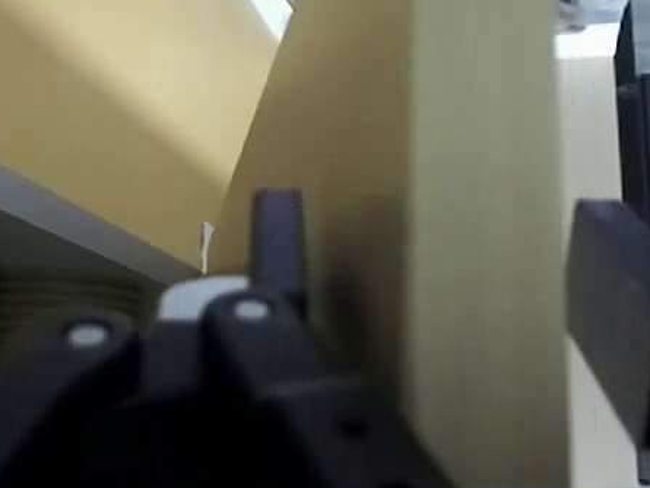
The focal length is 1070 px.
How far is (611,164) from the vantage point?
7.415 feet

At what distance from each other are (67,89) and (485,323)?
3.242ft

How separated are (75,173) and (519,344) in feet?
3.256

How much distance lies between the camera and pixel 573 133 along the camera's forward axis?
227.6 centimetres

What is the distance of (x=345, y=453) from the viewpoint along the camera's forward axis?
0.313ft

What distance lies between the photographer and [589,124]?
7.478 ft

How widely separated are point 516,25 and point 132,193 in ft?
3.688

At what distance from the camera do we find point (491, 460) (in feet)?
0.453

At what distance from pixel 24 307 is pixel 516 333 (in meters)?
0.325

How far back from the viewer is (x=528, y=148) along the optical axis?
0.151 m

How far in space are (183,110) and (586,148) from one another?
1.114 m

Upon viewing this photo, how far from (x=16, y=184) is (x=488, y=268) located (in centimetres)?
21.0

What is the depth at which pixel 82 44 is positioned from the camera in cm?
110.7

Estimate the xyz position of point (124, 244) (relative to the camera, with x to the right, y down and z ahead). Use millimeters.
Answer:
(-77, 0, 409)

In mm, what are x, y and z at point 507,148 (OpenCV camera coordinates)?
(25, -13, 150)

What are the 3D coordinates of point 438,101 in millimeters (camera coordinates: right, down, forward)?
(16, -20, 149)

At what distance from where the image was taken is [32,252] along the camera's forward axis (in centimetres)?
38.1

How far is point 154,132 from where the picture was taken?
4.325ft
